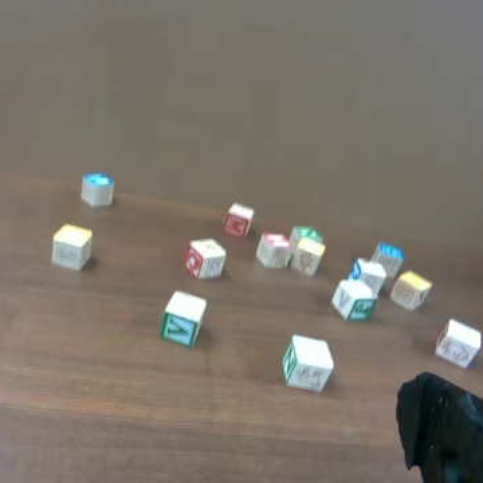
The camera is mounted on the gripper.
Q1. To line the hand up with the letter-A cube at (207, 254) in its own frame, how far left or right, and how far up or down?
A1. 7 mm right and 139 mm down

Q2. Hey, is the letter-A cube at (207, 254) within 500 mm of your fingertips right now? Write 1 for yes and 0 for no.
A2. 1

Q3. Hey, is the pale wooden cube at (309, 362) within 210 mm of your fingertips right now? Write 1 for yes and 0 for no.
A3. 0

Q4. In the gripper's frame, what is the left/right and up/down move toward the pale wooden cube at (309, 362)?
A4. 86 mm right and 164 mm down

